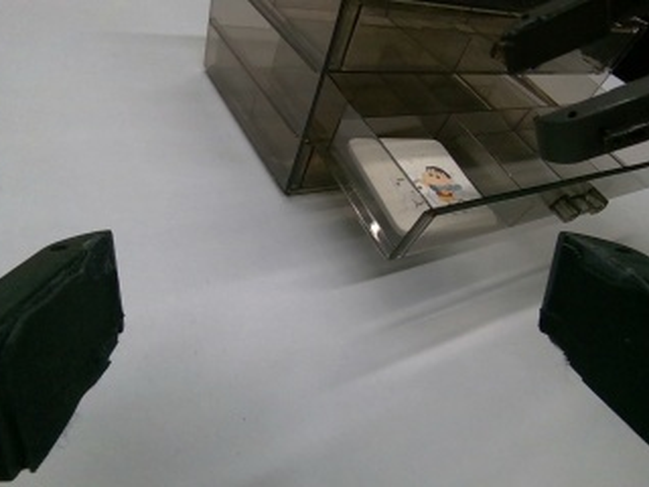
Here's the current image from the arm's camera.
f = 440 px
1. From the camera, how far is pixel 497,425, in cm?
Maybe 18.2 centimeters.
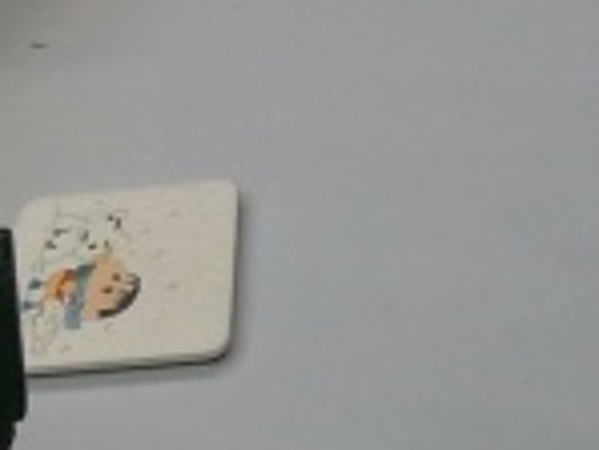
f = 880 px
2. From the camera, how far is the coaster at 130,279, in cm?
Maybe 20.2 centimeters.
